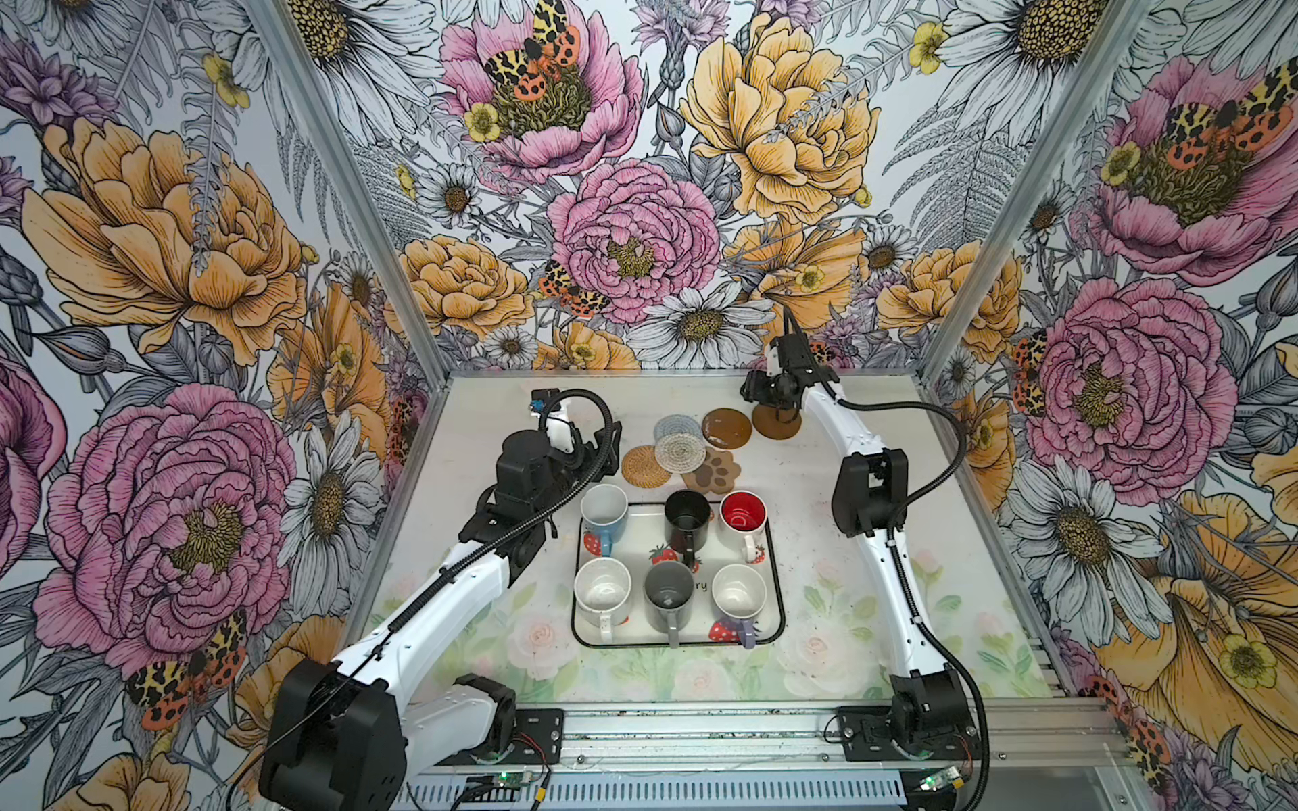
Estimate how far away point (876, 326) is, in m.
1.200
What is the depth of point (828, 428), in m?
0.827
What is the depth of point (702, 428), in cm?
113.4
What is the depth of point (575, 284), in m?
1.101
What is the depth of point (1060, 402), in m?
0.879
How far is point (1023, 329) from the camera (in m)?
0.969
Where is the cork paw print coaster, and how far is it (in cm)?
(718, 472), 106.0 cm
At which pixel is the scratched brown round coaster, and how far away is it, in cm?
(726, 428), 114.6 cm
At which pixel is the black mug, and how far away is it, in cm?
(686, 513), 93.5 cm
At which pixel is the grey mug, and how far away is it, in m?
(669, 587), 0.873 m
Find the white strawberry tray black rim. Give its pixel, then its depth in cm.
(644, 591), 78.7 cm
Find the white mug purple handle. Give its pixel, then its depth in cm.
(738, 592), 87.1 cm
